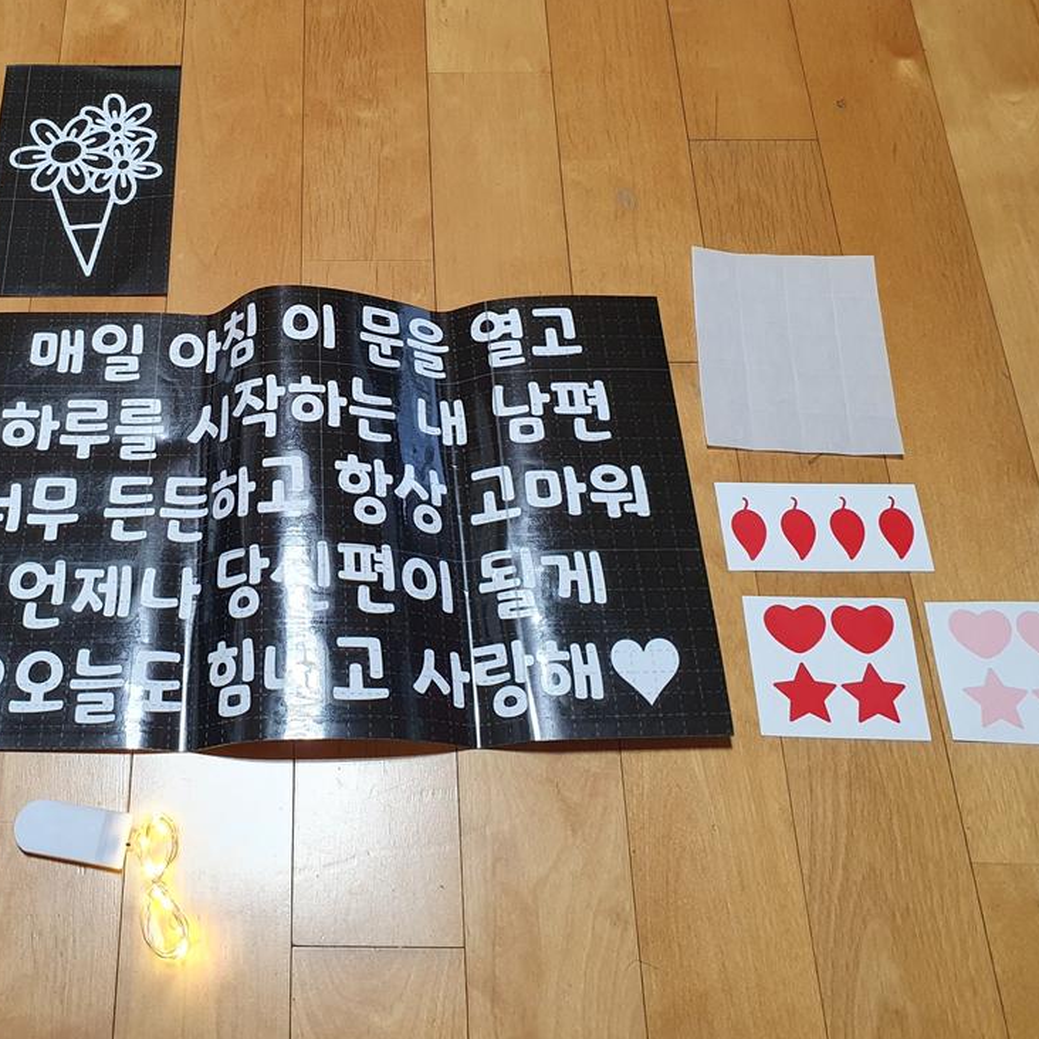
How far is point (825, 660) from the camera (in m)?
0.642
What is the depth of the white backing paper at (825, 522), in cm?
67.8
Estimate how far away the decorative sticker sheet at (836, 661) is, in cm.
64.4
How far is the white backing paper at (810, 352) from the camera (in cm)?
72.4
